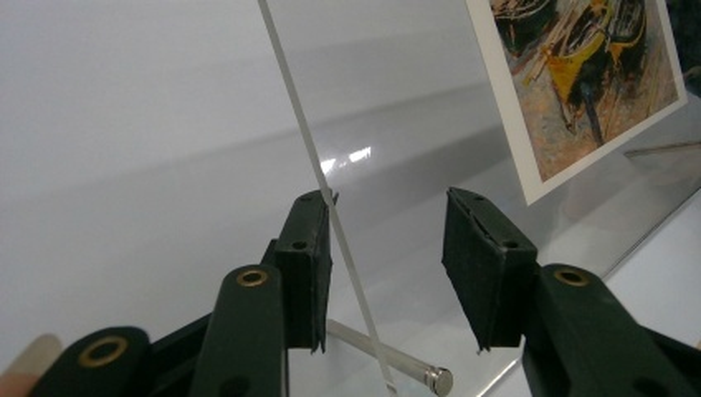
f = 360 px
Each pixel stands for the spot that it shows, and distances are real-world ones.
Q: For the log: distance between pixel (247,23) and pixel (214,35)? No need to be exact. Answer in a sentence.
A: They're about 35 millimeters apart.
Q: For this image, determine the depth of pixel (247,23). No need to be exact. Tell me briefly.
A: Looks like 304 millimeters.
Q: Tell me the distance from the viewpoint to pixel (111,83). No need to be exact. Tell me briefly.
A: Roughly 228 millimeters from the viewpoint.
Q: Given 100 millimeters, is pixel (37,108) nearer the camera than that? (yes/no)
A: no
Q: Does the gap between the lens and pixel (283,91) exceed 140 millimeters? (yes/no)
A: yes
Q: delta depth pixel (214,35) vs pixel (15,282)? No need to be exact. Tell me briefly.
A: 138 millimeters, approximately.
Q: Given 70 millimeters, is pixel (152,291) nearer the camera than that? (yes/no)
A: no
